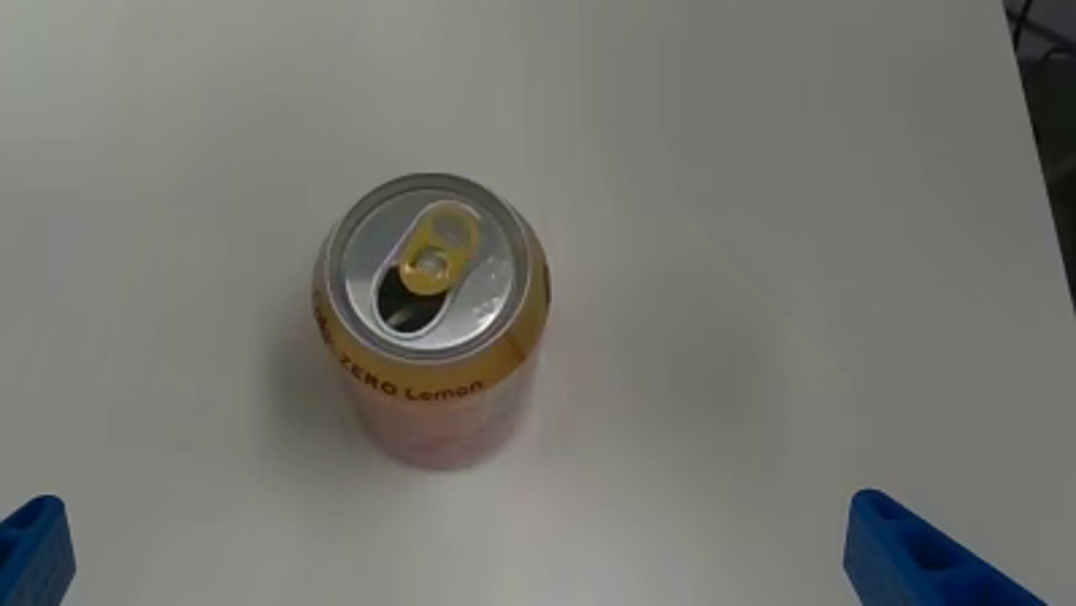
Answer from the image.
What's the depth to the can at pixel (x=436, y=320)? Answer: The depth is 27.8 cm.
Is the breadth of the can at pixel (x=436, y=320) smaller than 10 cm? Reply YES or NO. Answer: YES
